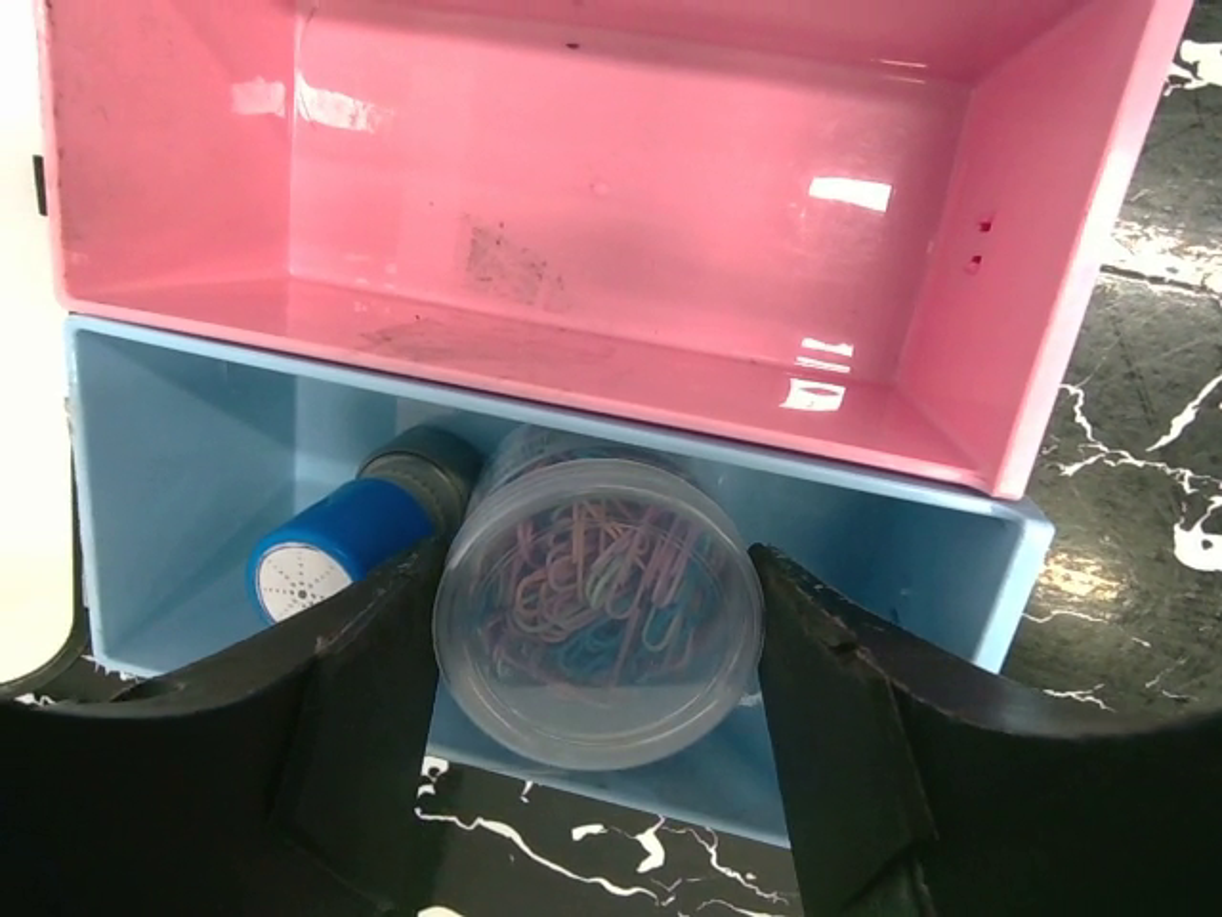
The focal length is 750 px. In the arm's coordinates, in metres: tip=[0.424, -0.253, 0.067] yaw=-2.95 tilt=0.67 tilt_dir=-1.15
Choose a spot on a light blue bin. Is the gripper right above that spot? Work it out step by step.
Light blue bin: pixel (210, 440)
Where the gripper would land: (604, 562)
Gap right in the picture ≈ -0.094 m
Gap up in the picture ≈ 0.018 m
Picture right, in the arm's axes = (cos(yaw), sin(yaw)) = (cos(-2.95), sin(-2.95)) = (-0.982, -0.190)
Picture up, in the arm's axes = (-sin(yaw), cos(yaw)) = (0.190, -0.982)
Move = gap right * picture right + gap up * picture up = -0.094 * (-0.982, -0.190) + 0.018 * (0.190, -0.982) = (0.096, 0.000) m
Goal = tip + move = (0.424, -0.253) + (0.096, 0.000) = (0.520, -0.253) m
Distance to move = sqrt(0.096^2 + 0.000^2) = 0.096 m
Lined up (within 0.02 m)? 0.096 >= 0.02, so no
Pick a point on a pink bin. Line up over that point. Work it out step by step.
Pink bin: pixel (791, 224)
Where the gripper would land: (604, 562)
Gap right in the picture ≈ 0.036 m
Gap up in the picture ≈ 0.068 m
Picture right, in the arm's axes = (cos(yaw), sin(yaw)) = (cos(-2.95), sin(-2.95)) = (-0.982, -0.190)
Picture up, in the arm's axes = (-sin(yaw), cos(yaw)) = (0.190, -0.982)
Move = gap right * picture right + gap up * picture up = 0.036 * (-0.982, -0.190) + 0.068 * (0.190, -0.982) = (-0.022, -0.074) m
Goal = tip + move = (0.424, -0.253) + (-0.022, -0.074) = (0.402, -0.327) m
Distance to move = sqrt((-0.022)^2 + (-0.074)^2) = 0.077 m
Lined up before the move (within 0.02 m)? 0.077 >= 0.02, so no
